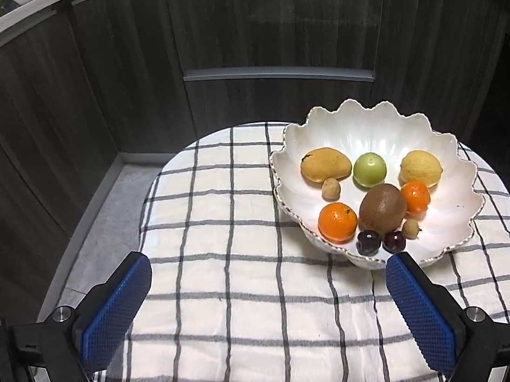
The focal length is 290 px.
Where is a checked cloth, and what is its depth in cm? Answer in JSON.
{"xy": [235, 322], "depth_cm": 27.8}
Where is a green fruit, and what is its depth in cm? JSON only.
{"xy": [370, 170], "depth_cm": 37.1}
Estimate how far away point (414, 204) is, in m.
0.33
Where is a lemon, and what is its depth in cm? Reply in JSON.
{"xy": [421, 167], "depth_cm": 35.1}
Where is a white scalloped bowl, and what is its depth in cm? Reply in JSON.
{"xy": [449, 146], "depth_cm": 37.1}
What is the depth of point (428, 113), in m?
0.85
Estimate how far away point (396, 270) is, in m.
0.10
